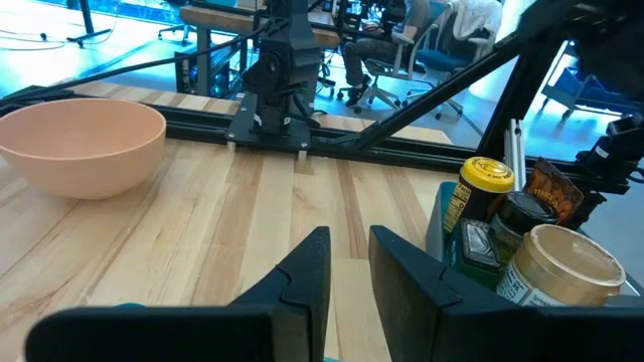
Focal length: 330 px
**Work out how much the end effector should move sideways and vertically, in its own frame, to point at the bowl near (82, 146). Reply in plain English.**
Aligning the claw with the bowl near (82, 146) in the gripper's frame takes 0.300 metres left and 0.033 metres down.

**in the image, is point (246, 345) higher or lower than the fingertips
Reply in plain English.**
In the image, point (246, 345) appears lower than the fingertips.

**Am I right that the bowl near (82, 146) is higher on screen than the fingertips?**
Yes.

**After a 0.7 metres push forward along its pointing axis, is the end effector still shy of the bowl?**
No

